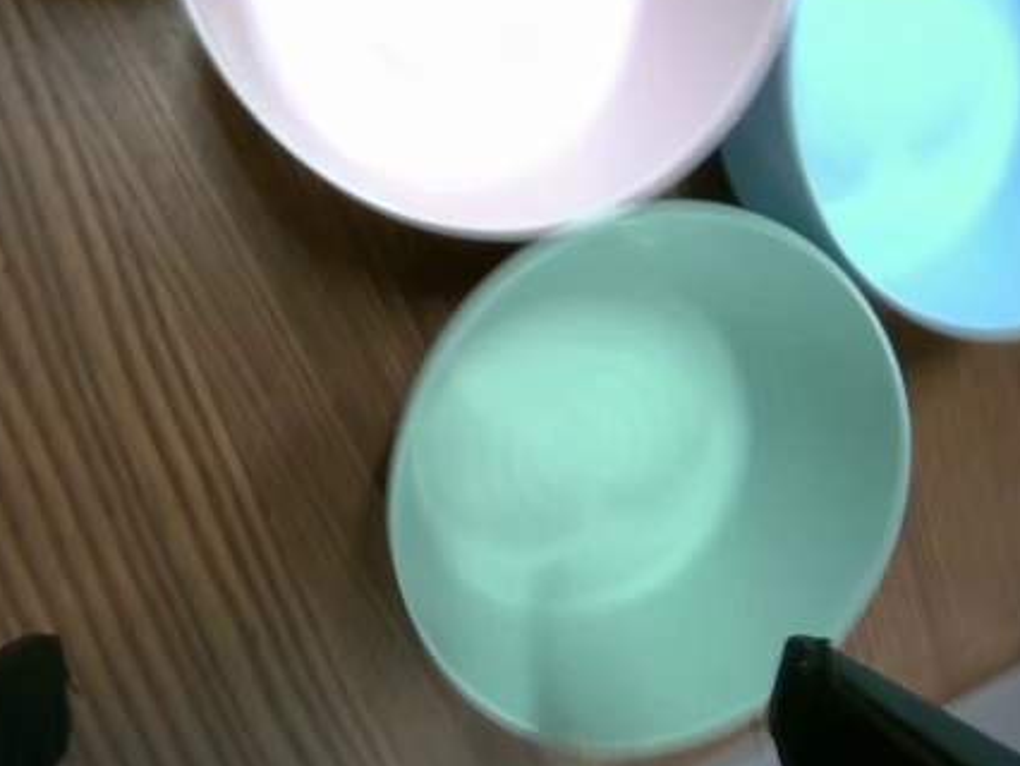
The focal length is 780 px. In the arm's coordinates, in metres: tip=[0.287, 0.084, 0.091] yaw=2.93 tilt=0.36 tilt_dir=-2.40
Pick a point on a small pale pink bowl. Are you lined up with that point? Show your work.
Small pale pink bowl: at (501, 99)
Spot straight below the gripper: (333, 467)
Error right in the picture ≈ 0.041 m
Error up in the picture ≈ 0.090 m
Picture right, in the arm's axes = (cos(yaw), sin(yaw)) = (cos(2.93), sin(2.93)) = (-0.978, 0.210)
Picture up, in the arm's axes = (-sin(yaw), cos(yaw)) = (-0.210, -0.978)
Move = error right · picture right + error up · picture up = 0.041 · (-0.978, 0.210) + 0.090 · (-0.210, -0.978) = (-0.059, -0.079) m
Goal = tip + move = (0.287, 0.084) + (-0.059, -0.079) = (0.228, 0.005) m
Distance to move = √((-0.059)² + (-0.079)²) = 0.099 m
Lined up (within 0.02 m)? 0.099 ≥ 0.02, so no
